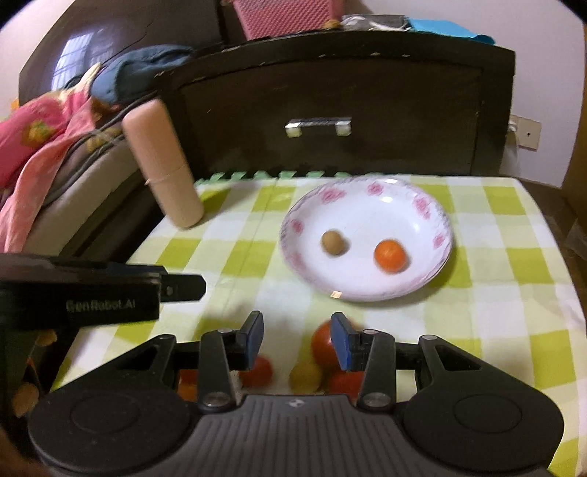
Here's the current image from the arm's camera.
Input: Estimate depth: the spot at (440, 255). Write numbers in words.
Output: twenty-four centimetres
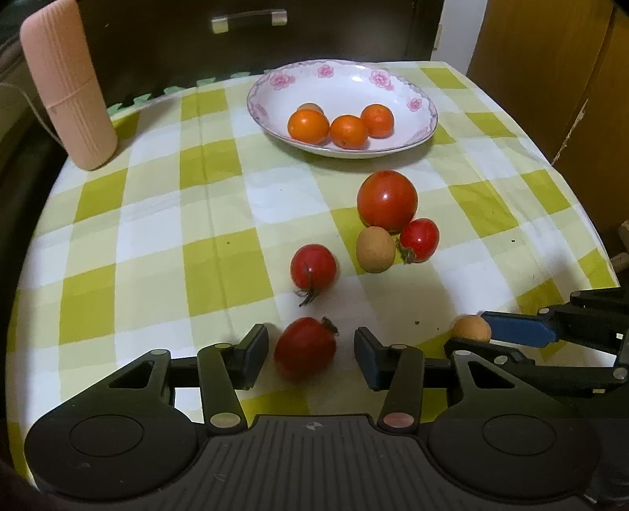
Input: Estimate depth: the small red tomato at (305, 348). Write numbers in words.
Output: fourteen centimetres
